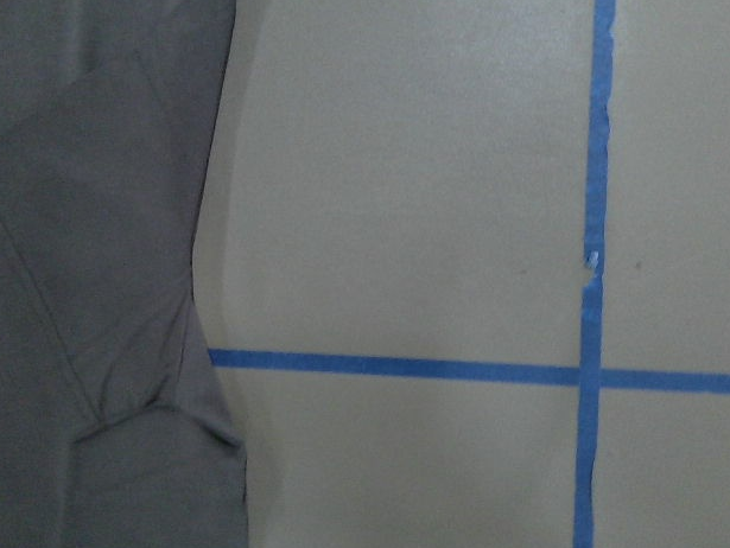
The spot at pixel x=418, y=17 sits 287 mm from the camera.
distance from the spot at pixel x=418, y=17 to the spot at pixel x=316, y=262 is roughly 139 mm
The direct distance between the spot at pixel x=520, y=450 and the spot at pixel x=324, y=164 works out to 180 mm.
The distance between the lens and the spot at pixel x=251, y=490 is 296 mm.
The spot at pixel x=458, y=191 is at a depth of 284 mm.
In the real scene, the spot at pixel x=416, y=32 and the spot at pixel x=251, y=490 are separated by 259 mm, point to point.
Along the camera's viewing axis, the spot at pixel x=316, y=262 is 293 mm out.
